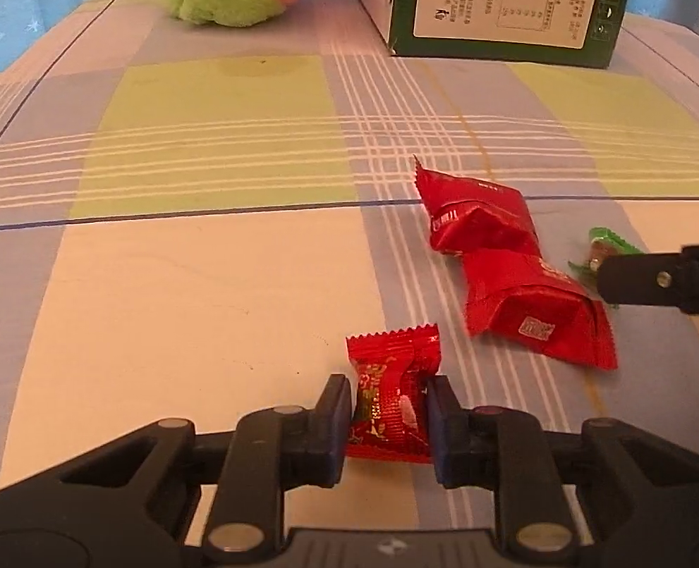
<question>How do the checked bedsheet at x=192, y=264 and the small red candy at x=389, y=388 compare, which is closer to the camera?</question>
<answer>small red candy</answer>
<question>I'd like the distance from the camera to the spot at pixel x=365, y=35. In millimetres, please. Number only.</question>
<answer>399</answer>
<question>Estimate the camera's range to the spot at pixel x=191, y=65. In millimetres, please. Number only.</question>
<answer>348</answer>
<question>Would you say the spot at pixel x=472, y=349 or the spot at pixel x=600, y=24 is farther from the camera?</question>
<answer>spot at pixel x=600, y=24</answer>
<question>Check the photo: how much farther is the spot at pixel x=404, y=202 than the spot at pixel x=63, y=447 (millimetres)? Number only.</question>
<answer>95</answer>
